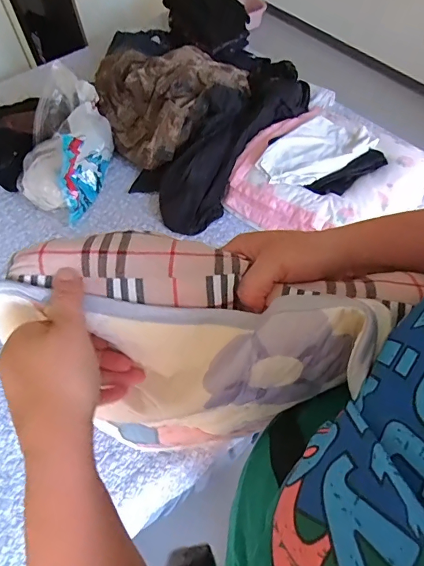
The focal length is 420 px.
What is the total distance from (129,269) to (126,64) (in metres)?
1.466

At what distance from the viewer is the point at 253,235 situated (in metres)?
0.373

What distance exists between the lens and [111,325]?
33.2 cm

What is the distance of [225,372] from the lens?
313mm

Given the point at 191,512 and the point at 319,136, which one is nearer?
the point at 191,512

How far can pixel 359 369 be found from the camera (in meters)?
0.291

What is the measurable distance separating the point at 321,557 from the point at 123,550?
0.138 m

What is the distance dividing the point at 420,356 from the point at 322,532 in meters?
0.109

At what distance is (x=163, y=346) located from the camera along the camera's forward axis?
0.338 metres

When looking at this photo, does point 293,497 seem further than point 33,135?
No

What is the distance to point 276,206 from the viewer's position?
1.168 meters

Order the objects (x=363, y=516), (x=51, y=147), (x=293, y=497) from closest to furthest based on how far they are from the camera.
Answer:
(x=363, y=516)
(x=293, y=497)
(x=51, y=147)

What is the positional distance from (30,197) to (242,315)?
119.3 centimetres

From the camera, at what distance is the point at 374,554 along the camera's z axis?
0.561 ft

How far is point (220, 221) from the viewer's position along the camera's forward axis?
4.244 ft

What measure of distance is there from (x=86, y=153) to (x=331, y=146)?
2.446 feet

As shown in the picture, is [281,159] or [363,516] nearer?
[363,516]

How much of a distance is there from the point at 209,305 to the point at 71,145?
1.039 metres

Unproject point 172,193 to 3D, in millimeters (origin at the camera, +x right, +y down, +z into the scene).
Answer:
(-117, -265, 1247)

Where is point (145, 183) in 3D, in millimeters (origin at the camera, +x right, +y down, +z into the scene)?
(-221, -331, 1406)

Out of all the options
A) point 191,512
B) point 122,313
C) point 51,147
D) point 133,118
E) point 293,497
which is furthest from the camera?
point 133,118

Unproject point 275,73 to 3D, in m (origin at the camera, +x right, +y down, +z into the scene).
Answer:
(0.254, -0.831, 1.671)

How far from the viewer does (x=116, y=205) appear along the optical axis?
135.2 centimetres
